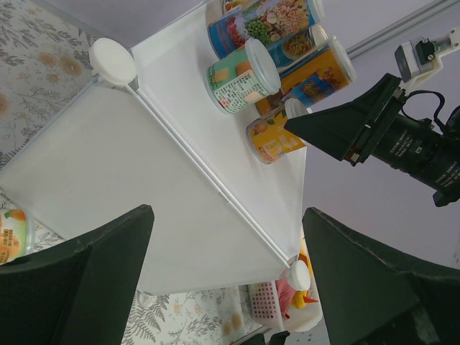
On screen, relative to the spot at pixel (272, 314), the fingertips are higher.
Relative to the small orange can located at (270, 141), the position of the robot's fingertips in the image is lower.
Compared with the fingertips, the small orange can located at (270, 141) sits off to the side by 0.054 meters to the right.
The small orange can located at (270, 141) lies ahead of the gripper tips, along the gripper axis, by 0.184 meters.
